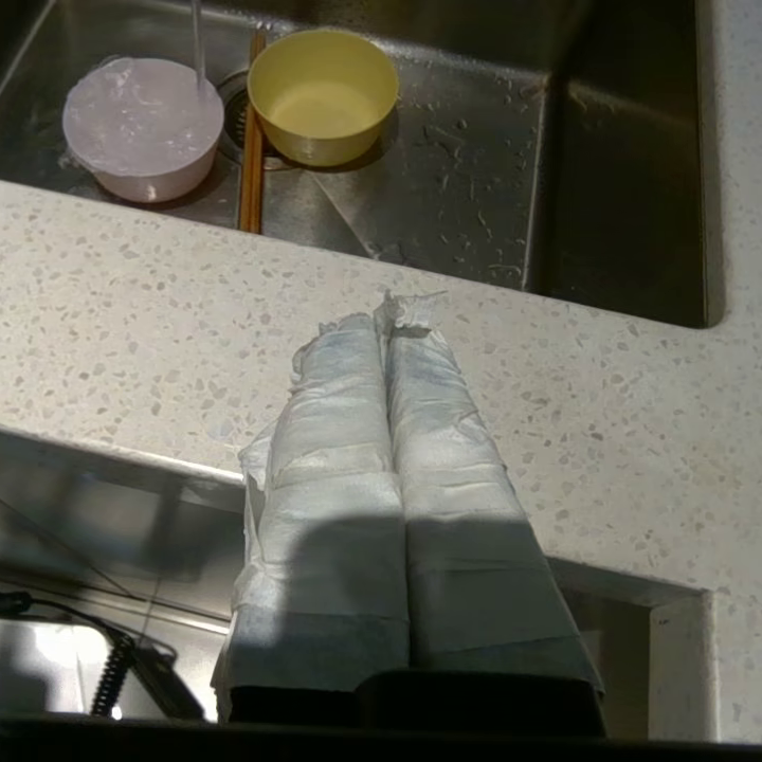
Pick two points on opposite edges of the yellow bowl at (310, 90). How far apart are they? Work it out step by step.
True size ≈ 12.0 cm
Opposite edges: (254, 61), (381, 127)
Size in pixels = sqrt((381 - 254)^2 + (127 - 61)^2) = 143 px
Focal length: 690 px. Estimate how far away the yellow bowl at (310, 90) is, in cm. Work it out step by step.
Depth = focal length * true size / size in pixels = 690 * 12.0 / 143 = 57.9 cm
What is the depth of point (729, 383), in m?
0.241
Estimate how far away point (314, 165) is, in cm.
58.1
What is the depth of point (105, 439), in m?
0.219
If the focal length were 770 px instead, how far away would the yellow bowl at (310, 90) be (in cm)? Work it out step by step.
Depth = focal length * true size / size in pixels = 770 * 12.0 / 143 = 64.6 cm
